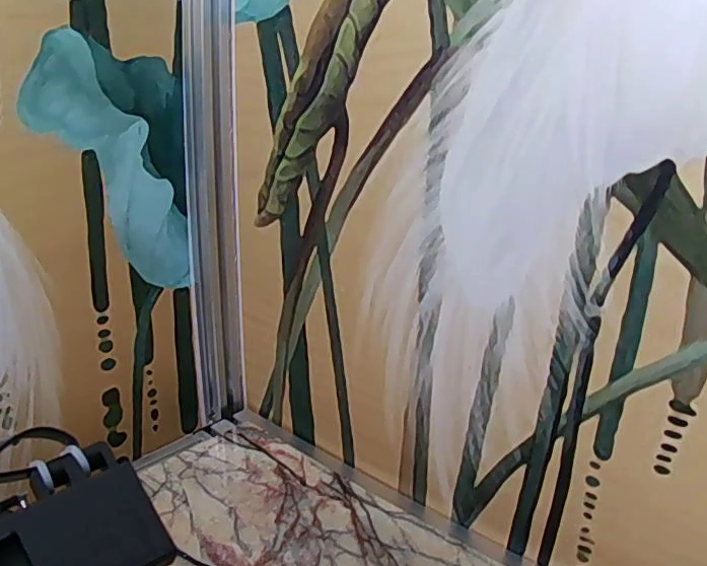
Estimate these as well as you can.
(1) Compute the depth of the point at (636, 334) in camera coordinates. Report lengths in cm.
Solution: Roughly 39.4 centimeters
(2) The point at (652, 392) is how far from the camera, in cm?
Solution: Roughly 39.5 centimeters
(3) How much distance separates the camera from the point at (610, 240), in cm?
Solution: Roughly 39.3 centimeters
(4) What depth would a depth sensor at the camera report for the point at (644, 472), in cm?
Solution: Roughly 40.7 centimeters
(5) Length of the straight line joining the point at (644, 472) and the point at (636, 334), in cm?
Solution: Roughly 9.5 centimeters
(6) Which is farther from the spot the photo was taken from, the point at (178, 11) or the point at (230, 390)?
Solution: The point at (230, 390)
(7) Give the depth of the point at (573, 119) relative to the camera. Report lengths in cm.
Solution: Roughly 39.0 centimeters
